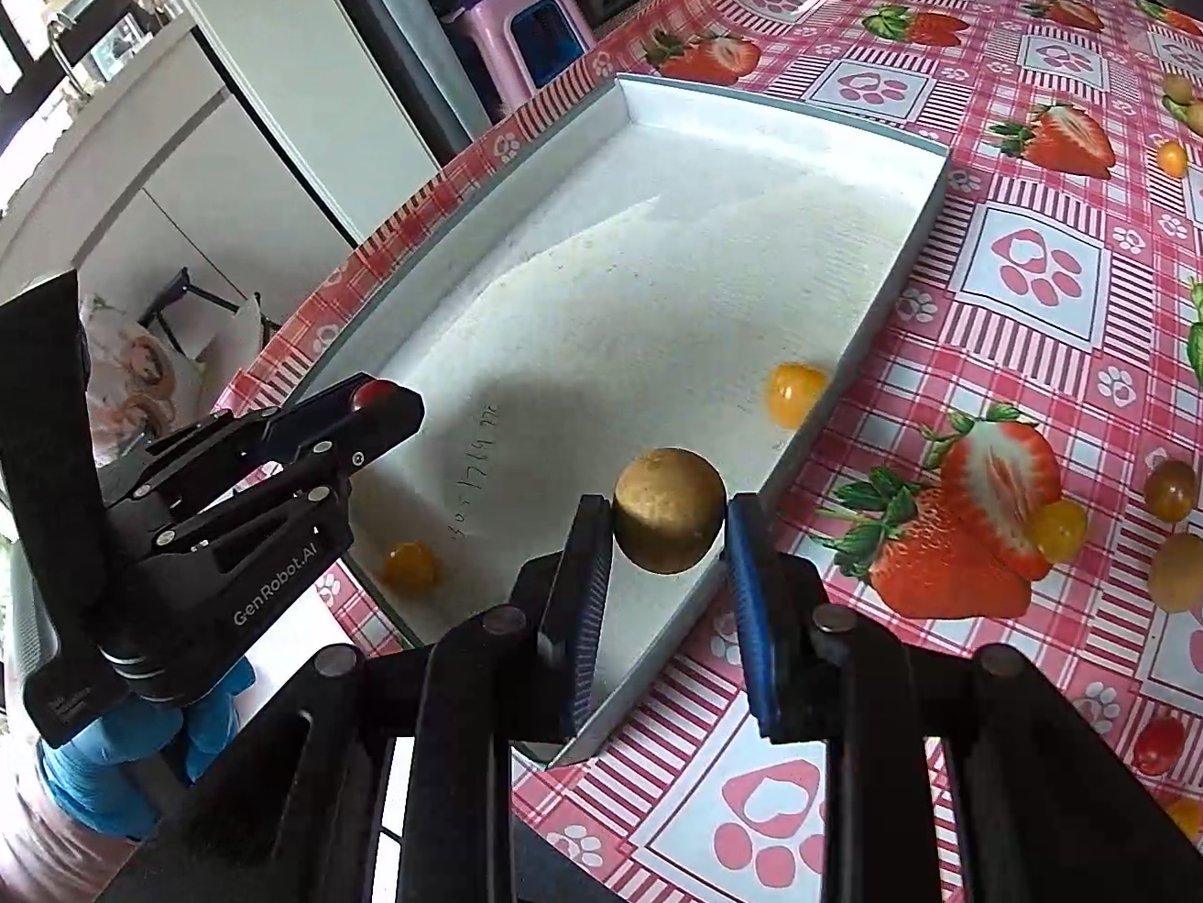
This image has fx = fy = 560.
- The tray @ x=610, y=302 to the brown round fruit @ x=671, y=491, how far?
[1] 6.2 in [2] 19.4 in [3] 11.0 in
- [1]
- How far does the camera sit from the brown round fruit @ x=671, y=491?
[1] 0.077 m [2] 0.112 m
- [2]
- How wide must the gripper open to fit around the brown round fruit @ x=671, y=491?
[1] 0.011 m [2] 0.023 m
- [2]
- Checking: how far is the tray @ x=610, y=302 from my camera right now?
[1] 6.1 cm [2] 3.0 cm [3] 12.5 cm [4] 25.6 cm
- [4]
